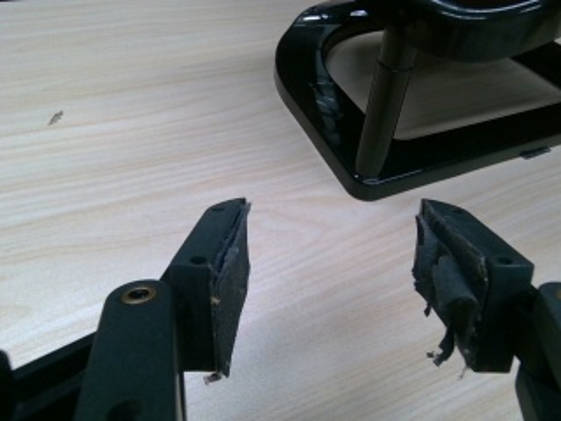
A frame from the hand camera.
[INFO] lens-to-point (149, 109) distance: 272 millimeters
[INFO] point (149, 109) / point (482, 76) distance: 274 millimeters
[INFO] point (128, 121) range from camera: 262 millimeters
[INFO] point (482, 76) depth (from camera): 317 millimeters
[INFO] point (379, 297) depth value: 177 millimeters
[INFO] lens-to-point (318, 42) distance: 313 millimeters
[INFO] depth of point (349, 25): 337 millimeters
